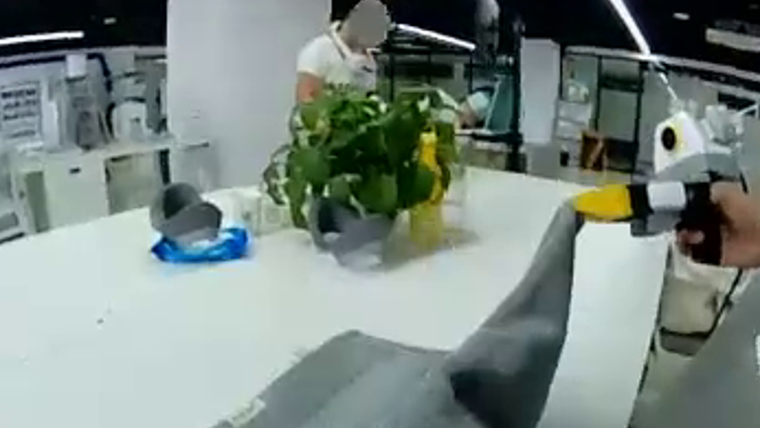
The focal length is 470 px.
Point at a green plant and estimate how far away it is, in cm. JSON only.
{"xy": [352, 150], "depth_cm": 80.4}
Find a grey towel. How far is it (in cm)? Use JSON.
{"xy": [381, 407], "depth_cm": 41.0}
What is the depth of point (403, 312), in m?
0.611
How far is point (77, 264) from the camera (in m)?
0.751
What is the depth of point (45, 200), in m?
2.250
